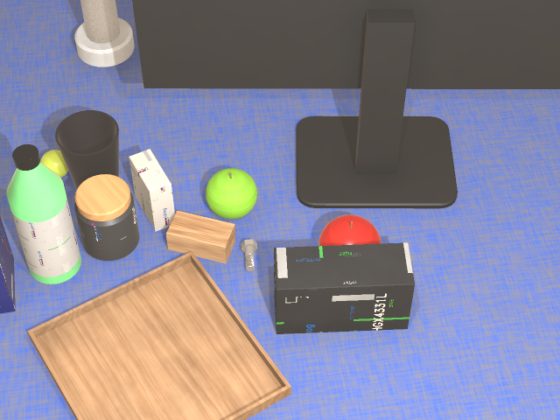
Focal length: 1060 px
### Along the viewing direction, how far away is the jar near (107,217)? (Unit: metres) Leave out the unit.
1.31

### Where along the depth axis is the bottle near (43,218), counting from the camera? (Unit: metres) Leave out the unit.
1.26

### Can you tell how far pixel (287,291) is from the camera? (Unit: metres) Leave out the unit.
1.24

